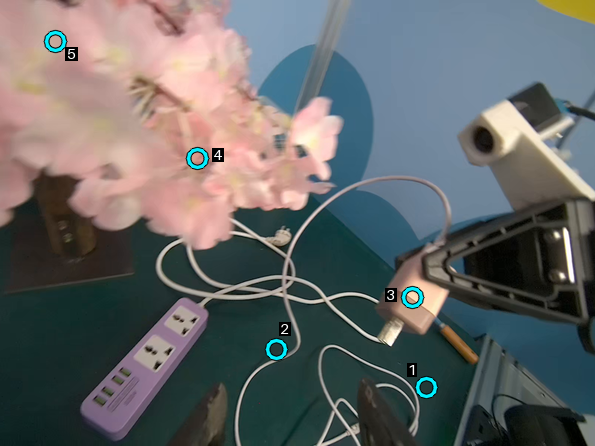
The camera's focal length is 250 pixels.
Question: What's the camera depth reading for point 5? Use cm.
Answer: It's about 9.2 centimeters away.

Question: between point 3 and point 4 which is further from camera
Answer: The farther one is point 3.

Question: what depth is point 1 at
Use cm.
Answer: That's 42.3 centimeters.

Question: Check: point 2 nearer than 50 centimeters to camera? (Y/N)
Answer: Y

